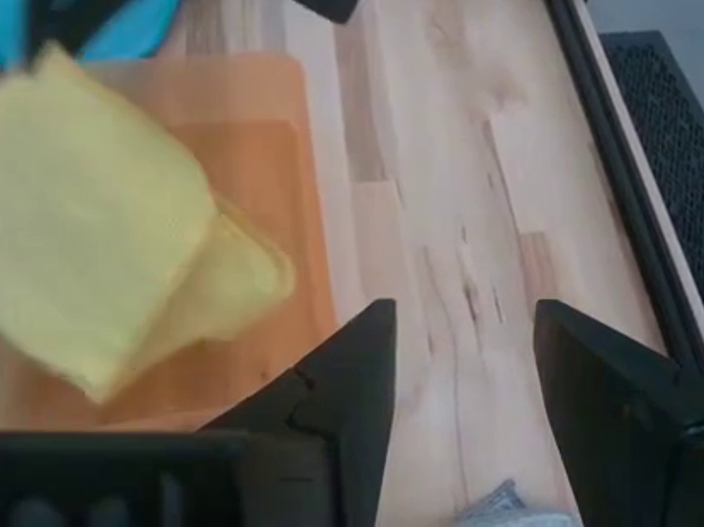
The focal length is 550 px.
Q1. Which way, right or left, should the yellow towel at [55, 215] be shifted to be centred horizontally in the image? Answer in JSON.
A1. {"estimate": "right"}

Q2. After the gripper moves 200 millimeters in its pointing direction, are the fingertips short of the point level with the yellow towel at [55, 215]? Answer in JSON.
A2. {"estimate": false}

